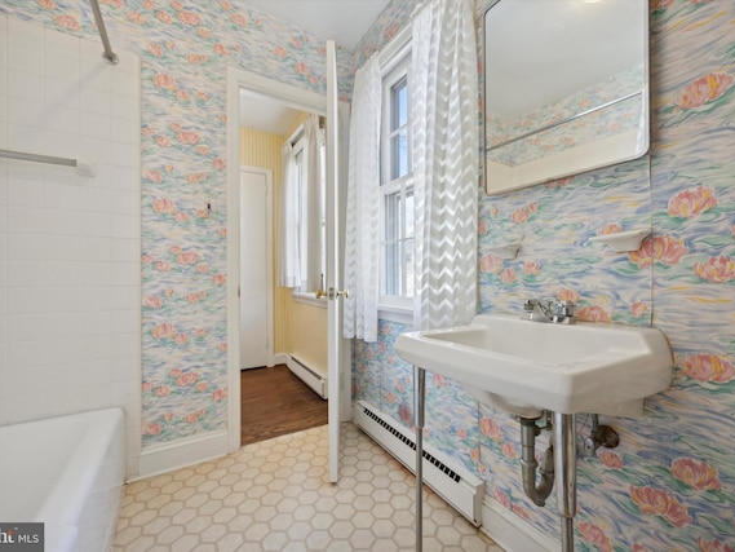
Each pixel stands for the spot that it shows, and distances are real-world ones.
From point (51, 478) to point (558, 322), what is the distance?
1.86m

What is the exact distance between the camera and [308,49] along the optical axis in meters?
2.02

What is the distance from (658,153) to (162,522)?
6.94 ft

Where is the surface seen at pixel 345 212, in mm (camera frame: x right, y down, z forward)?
(-146, -421, 2112)

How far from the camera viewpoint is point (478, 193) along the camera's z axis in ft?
4.18

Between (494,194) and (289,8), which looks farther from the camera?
(289,8)

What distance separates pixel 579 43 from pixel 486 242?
26.1 inches

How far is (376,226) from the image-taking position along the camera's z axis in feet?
5.99

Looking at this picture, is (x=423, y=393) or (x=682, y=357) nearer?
(x=682, y=357)

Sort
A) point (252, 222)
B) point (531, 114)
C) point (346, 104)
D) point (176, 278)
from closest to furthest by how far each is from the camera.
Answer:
point (531, 114) → point (176, 278) → point (346, 104) → point (252, 222)

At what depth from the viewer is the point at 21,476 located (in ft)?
3.84

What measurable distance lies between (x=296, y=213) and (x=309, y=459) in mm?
2123

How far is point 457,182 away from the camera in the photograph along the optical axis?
1.29 meters

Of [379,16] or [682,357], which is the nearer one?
[682,357]

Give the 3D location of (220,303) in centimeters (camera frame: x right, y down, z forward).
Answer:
(-83, 15, 179)

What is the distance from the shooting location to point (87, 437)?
1.24 m

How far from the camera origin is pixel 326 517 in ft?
4.32

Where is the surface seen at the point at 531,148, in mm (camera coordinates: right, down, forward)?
(568, -442, 1094)

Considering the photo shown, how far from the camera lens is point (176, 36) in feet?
5.45

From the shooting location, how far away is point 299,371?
3.03 m

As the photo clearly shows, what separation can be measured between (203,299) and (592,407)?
5.79 ft

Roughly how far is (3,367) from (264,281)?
2167mm

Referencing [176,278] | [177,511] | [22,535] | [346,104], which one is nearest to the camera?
[22,535]
